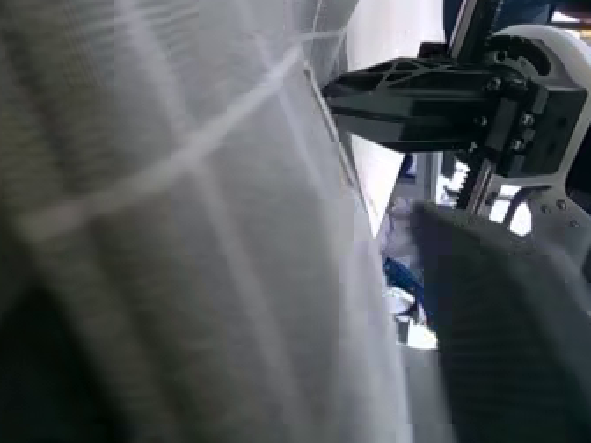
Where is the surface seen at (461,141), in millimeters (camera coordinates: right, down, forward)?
(57, -28, 248)

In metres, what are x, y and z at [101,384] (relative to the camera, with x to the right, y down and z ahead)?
(-0.017, 0.015, 0.062)

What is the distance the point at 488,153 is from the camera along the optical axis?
251mm

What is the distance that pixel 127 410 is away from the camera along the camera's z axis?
0.205ft

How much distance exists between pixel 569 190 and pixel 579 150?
1.5 cm

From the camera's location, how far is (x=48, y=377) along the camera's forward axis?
5.9cm

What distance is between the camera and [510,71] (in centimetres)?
24.3

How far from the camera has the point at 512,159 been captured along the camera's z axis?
247 millimetres

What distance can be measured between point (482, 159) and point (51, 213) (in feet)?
0.703

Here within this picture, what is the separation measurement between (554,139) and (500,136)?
0.056 ft

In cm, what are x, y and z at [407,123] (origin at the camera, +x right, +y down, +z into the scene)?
(3.7, -3.3, 24.0)

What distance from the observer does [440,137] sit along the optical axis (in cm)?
24.5

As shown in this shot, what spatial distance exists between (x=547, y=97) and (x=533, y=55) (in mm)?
25

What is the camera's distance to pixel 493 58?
25.2 cm

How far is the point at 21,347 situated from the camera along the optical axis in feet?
0.203

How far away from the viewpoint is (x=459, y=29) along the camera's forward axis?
0.828 ft
